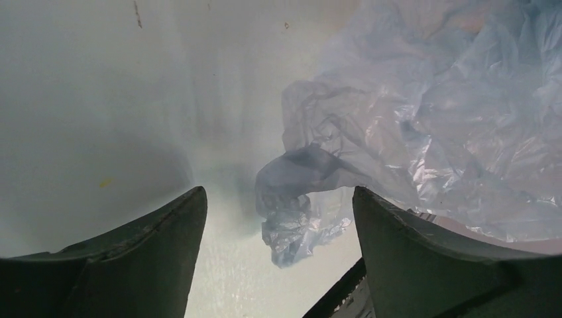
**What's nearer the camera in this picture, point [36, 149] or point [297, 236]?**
point [36, 149]

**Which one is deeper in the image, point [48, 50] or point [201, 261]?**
point [201, 261]

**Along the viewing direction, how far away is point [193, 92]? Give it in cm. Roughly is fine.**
15 centimetres

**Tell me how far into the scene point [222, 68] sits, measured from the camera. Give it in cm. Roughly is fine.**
16 centimetres

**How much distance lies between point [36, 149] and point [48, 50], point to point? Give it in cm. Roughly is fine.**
4 centimetres

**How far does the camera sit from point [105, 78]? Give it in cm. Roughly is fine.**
12 centimetres

